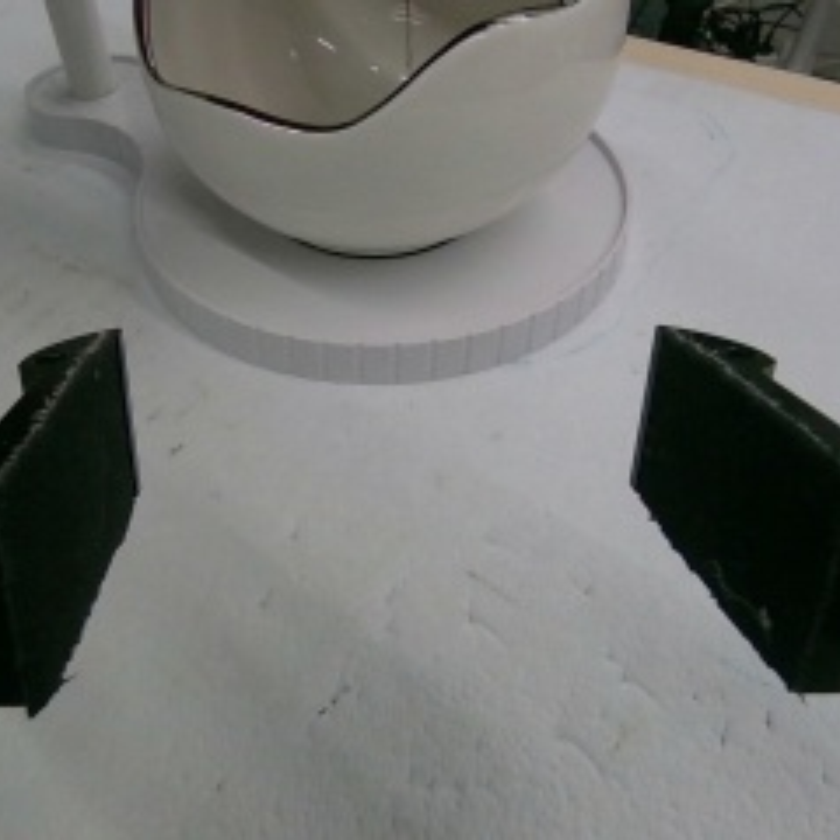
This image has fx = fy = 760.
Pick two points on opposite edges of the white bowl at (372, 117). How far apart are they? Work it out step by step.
True size ≈ 11.3 cm
Edge pixels: (162, 127), (589, 127)
Size in pixels = 589 - 162 = 427 px
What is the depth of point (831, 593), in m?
0.077
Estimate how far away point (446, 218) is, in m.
0.198
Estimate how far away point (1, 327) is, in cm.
24.0
